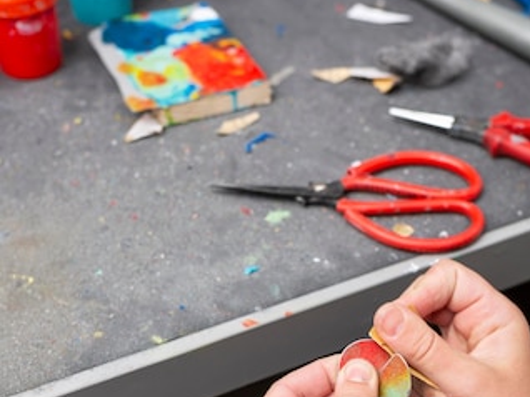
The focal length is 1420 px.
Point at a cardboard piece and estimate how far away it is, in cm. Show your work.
Position in the image: (180, 64)
Endpoints: (90, 39), (270, 89)
Size in the image = sqrt((270 - 90)^2 + (89 - 39)^2) = 187 px
Real size: about 13.6 cm
Depth = focal length * real size / size in the image = 1420 * 13.6 / 187 = 103.3 cm
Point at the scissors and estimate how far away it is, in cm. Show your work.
Position in the image: (384, 204)
Endpoints: (214, 184), (480, 211)
Size in the image = sqrt((480 - 214)^2 + (211 - 184)^2) = 267 px
Real size: about 18.1 cm
Depth = focal length * real size / size in the image = 1420 * 18.1 / 267 = 96.3 cm
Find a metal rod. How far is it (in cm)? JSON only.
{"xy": [520, 32], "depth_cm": 108.9}
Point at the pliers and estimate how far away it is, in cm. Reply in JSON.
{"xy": [529, 139], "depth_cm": 102.0}
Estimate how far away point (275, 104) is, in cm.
104.2
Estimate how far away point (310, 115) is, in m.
1.035
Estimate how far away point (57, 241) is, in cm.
92.6
